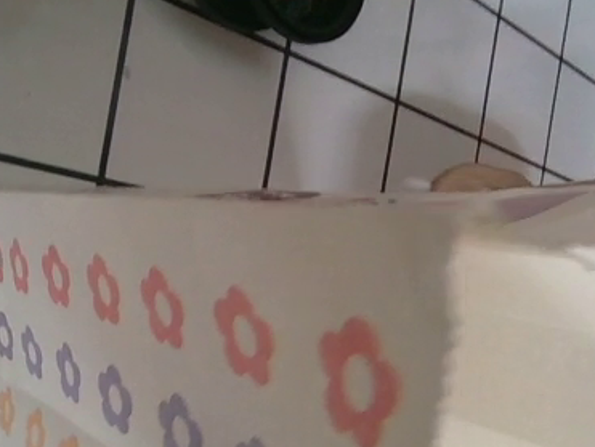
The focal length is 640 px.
[INFO] nearer the camera, the spot at pixel (149,48) or the spot at pixel (419,7): the spot at pixel (149,48)
[INFO] range to the spot at pixel (249,153): 37 centimetres
[INFO] estimated 3D distance, the spot at pixel (87,183) to the spot at pixel (249,153): 10 centimetres
[INFO] farther from viewpoint the spot at pixel (249,20) vs the spot at pixel (28,104): the spot at pixel (249,20)
[INFO] the spot at pixel (526,84) z-depth: 55 centimetres
[INFO] the spot at pixel (149,48)–the spot at pixel (249,20) distance: 5 centimetres
[INFO] range the spot at pixel (419,7) to the spot at pixel (526,84): 15 centimetres
